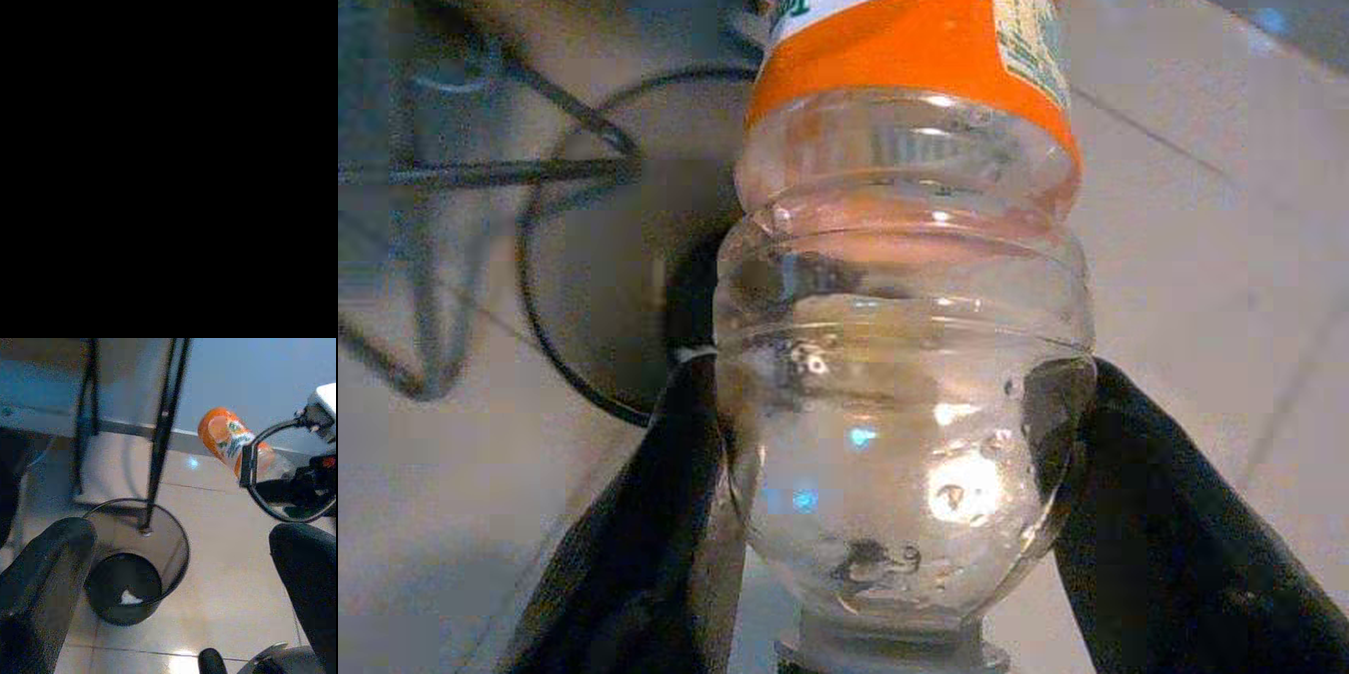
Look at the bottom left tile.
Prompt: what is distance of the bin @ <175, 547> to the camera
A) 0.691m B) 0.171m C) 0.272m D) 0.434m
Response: A

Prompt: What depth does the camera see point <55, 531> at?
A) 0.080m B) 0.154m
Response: A

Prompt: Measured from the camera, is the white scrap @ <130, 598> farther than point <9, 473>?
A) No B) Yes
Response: B

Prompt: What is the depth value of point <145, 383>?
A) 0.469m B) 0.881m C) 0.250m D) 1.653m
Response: B

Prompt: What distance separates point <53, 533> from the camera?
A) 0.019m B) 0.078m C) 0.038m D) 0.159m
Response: B

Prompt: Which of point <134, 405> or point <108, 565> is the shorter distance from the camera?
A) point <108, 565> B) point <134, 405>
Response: A

